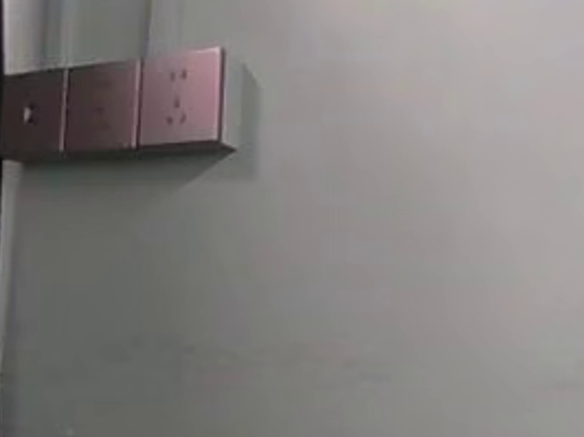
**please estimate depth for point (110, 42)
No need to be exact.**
About 87 centimeters

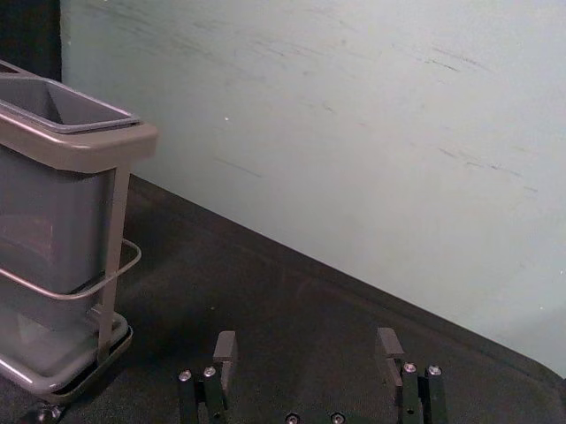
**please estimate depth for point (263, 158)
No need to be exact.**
About 72 centimeters

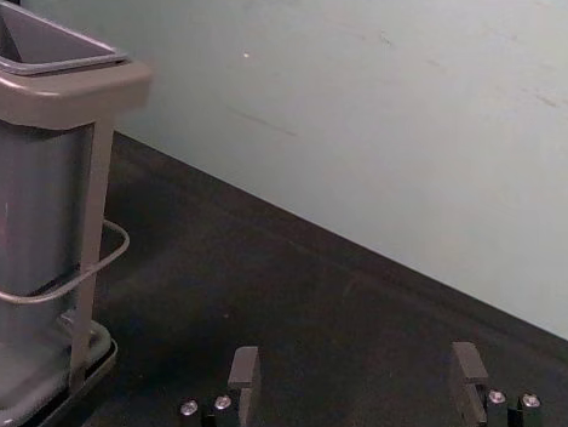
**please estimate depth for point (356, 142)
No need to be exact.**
About 70 centimeters

